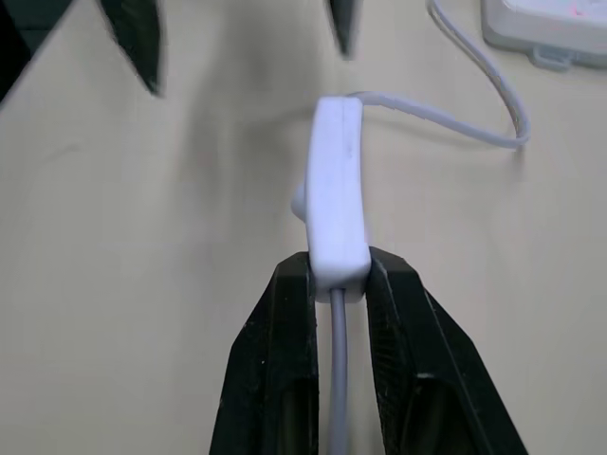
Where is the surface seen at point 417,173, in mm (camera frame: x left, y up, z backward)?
(-63, 28, -197)

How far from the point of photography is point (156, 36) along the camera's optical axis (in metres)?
0.113

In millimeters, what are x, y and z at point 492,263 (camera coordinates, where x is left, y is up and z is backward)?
(-92, -17, -176)

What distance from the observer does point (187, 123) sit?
202mm

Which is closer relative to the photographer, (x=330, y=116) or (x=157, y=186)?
(x=330, y=116)

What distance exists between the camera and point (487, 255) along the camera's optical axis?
0.179 metres

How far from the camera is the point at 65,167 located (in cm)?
18.1

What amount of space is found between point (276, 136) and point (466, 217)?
0.107 m

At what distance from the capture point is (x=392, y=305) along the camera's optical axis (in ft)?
0.229

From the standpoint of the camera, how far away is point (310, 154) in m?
0.101

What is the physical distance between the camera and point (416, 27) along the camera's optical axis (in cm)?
26.3

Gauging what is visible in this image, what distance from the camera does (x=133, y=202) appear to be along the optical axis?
0.175 metres

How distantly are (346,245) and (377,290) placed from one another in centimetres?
1.3

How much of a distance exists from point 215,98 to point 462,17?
194mm

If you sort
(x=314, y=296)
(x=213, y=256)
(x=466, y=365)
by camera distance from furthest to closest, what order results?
(x=213, y=256) → (x=314, y=296) → (x=466, y=365)

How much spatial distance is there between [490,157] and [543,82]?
0.286 feet

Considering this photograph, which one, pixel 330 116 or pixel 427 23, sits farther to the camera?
pixel 427 23

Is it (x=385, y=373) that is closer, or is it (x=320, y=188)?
(x=385, y=373)

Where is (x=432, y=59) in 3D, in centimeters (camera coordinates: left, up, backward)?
(-8.9, 11.2, -24.7)

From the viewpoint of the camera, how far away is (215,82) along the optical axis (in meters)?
0.219

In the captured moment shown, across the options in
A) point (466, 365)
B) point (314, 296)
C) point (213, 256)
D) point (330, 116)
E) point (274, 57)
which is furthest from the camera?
point (274, 57)

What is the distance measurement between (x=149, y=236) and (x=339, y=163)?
10.6 cm

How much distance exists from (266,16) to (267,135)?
0.107m
